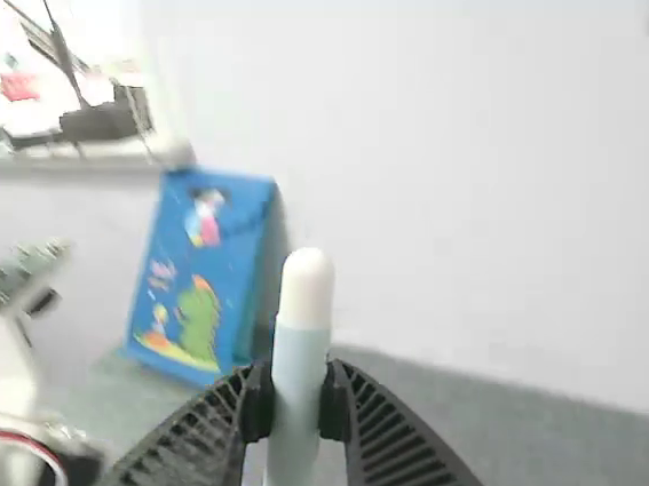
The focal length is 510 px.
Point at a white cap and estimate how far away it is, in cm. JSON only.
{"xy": [307, 280], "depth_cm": 11.8}
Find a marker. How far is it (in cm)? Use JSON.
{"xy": [302, 337], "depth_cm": 12.0}
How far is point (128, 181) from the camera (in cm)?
78.6
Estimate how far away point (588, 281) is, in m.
0.49
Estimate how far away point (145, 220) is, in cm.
80.1
